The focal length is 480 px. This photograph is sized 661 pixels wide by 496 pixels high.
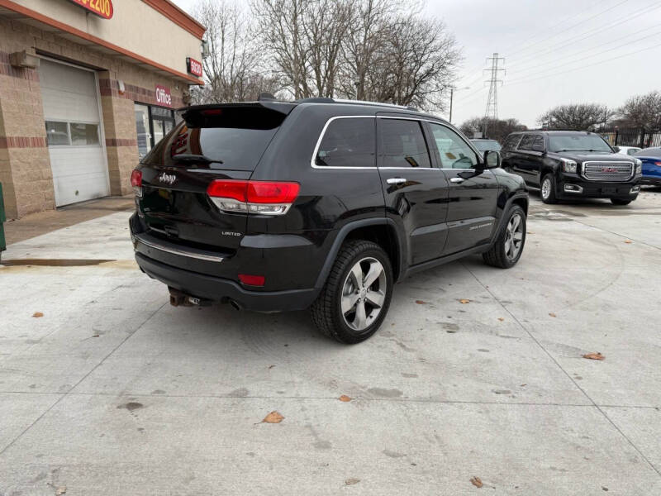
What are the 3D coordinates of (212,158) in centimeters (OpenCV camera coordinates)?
(-80, -61, 323)

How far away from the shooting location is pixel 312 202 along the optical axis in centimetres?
312

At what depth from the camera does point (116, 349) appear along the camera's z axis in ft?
11.7

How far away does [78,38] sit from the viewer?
397 inches

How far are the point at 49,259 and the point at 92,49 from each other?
7.34 meters

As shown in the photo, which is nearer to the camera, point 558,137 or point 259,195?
point 259,195

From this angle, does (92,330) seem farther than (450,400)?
Yes

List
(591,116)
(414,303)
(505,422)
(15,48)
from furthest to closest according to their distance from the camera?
(591,116)
(15,48)
(414,303)
(505,422)

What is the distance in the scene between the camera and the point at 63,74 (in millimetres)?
10750

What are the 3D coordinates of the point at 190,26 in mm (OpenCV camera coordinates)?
(-4849, -7653, 16516)

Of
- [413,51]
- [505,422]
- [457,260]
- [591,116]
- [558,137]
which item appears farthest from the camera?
[591,116]

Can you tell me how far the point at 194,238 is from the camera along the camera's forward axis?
3.26m

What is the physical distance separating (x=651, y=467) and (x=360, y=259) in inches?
80.8

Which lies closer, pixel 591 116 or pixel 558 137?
pixel 558 137

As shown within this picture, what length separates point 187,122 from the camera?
3.72 metres

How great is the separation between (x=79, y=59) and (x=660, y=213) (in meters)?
13.6

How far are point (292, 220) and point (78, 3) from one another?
943cm

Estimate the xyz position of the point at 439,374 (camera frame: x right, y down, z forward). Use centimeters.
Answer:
(74, 86, 327)

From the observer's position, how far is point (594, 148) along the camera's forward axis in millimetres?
12203

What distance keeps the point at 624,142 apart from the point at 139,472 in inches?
1539

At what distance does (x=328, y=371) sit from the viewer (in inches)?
130

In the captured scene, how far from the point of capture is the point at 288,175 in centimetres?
304

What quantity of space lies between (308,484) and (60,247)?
19.4ft
